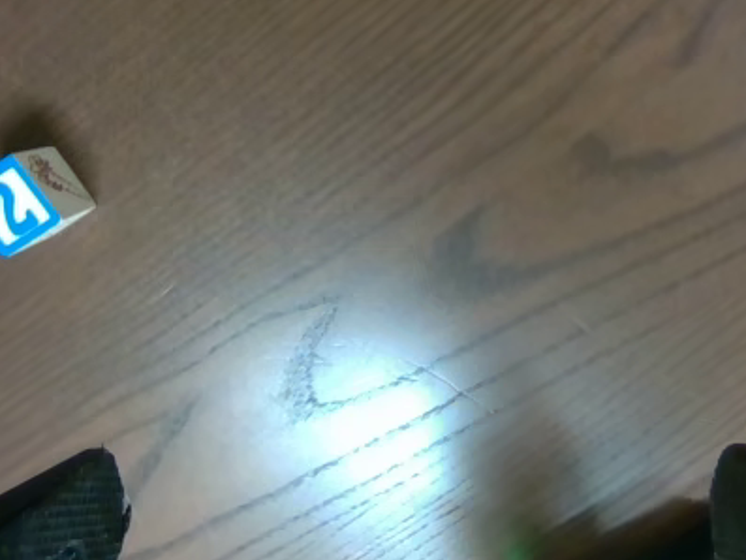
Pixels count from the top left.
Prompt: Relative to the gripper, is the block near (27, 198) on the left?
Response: yes

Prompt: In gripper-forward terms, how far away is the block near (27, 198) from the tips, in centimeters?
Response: 14.3

